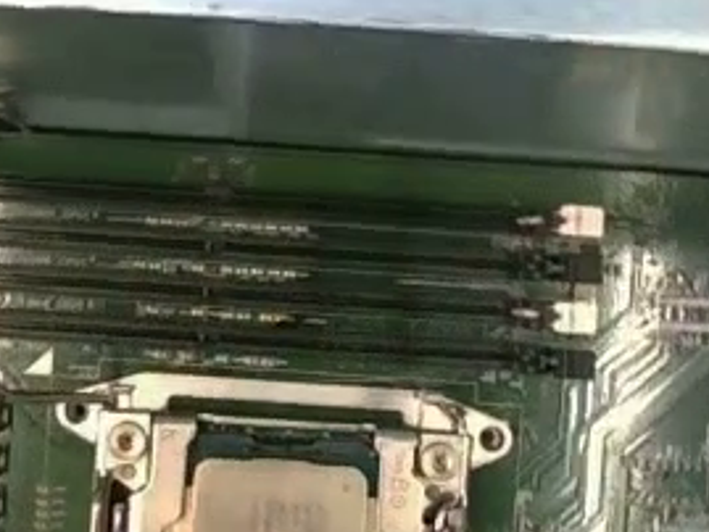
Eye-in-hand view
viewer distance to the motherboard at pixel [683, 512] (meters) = 0.25
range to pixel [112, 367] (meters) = 0.23
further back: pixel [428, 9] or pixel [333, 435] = pixel [333, 435]
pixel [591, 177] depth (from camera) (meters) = 0.24
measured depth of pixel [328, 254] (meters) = 0.24
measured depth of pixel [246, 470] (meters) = 0.23
